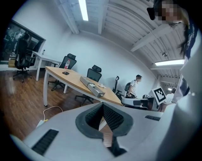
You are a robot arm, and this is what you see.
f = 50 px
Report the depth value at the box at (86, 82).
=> 0.59 metres
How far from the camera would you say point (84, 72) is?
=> 2.01 metres
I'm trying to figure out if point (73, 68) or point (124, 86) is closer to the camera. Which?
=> point (73, 68)
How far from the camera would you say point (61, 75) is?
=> 0.48 metres
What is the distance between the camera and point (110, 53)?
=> 1.99 metres
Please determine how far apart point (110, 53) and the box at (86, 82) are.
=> 1.96 metres
